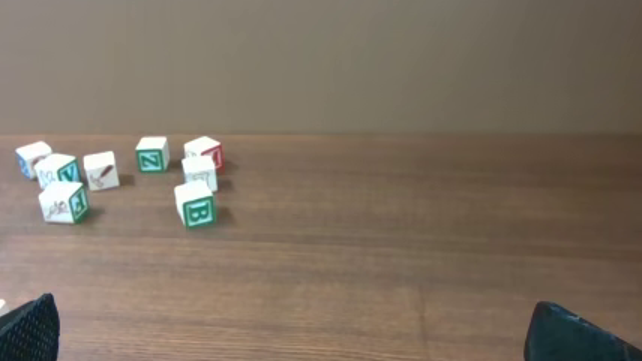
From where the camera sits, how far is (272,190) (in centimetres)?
50.7

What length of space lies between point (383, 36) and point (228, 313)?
376 millimetres

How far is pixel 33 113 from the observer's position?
2.061 feet

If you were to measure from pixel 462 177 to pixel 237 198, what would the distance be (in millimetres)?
241

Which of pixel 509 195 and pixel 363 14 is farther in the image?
pixel 363 14

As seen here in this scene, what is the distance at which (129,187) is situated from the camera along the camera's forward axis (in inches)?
20.11

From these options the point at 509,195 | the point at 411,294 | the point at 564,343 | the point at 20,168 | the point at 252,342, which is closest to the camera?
the point at 564,343

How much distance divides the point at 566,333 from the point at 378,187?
16.85 inches

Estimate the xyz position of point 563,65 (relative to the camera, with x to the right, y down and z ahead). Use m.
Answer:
(0.292, -0.140, 0.596)

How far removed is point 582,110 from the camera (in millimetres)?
625

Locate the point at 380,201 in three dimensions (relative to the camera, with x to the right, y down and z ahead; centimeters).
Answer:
(5.8, 2.0, 49.0)

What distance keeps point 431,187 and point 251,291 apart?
9.09 inches

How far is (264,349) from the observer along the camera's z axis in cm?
32.7

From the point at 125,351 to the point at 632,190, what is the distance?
494 mm

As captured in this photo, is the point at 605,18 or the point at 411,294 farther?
the point at 605,18

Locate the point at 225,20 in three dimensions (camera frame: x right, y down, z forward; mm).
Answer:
(-115, -193, 567)

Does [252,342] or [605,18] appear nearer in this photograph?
[252,342]

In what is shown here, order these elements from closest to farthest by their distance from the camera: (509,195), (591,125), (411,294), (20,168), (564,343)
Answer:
(564,343) → (411,294) → (509,195) → (20,168) → (591,125)

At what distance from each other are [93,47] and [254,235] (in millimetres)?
344

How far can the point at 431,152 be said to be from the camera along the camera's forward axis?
1.925 ft

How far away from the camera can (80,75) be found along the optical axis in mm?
601

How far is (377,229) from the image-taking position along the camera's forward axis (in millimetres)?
449

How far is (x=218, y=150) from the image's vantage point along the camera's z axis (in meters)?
0.537
